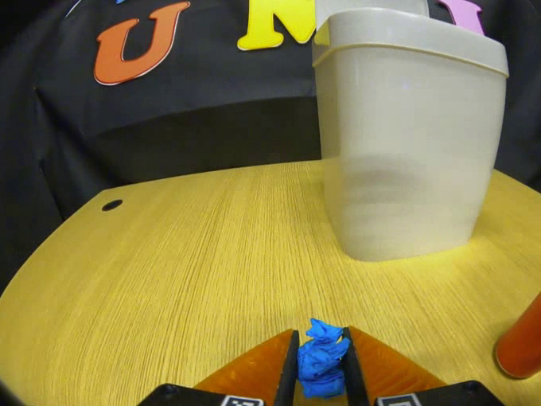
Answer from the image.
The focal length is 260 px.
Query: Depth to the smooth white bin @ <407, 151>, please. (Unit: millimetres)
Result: about 183 millimeters
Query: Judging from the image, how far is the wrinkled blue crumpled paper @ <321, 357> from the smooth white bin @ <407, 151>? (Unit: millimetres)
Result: about 182 millimeters
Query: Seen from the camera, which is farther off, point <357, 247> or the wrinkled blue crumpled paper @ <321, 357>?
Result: point <357, 247>
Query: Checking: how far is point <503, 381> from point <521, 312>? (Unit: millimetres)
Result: about 89 millimeters
